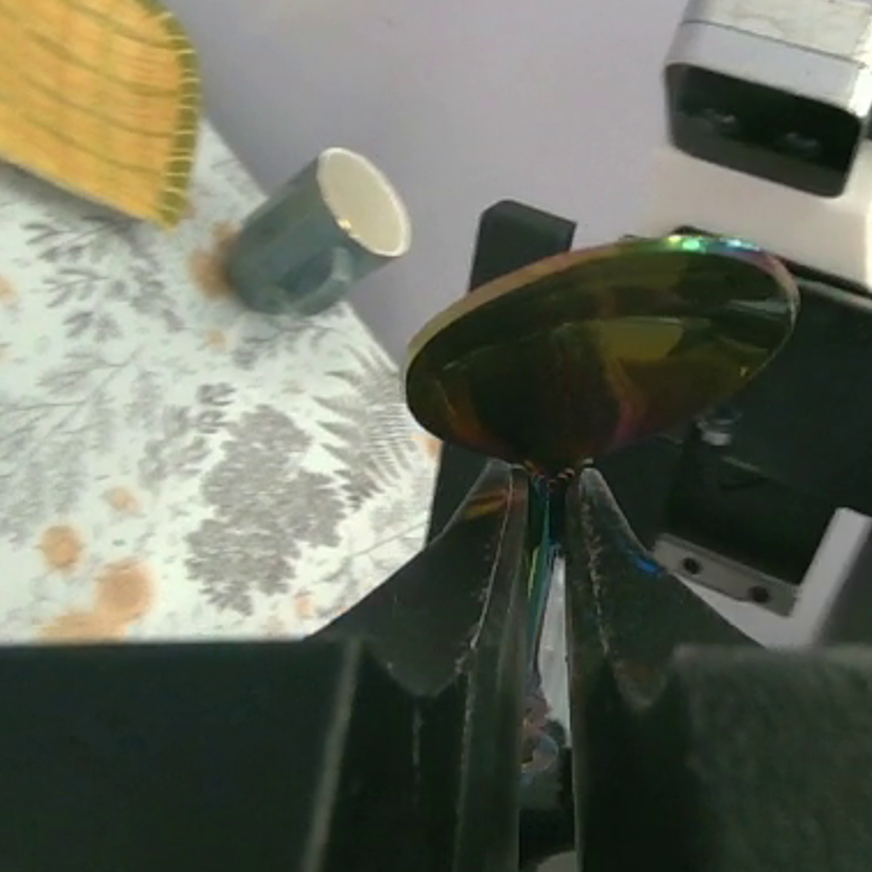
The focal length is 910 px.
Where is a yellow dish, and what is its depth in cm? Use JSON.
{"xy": [77, 68], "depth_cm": 58.6}
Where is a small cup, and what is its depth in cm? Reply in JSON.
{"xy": [333, 227], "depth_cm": 56.9}
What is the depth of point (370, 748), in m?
0.044
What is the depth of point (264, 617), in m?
0.528
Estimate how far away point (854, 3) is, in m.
0.173
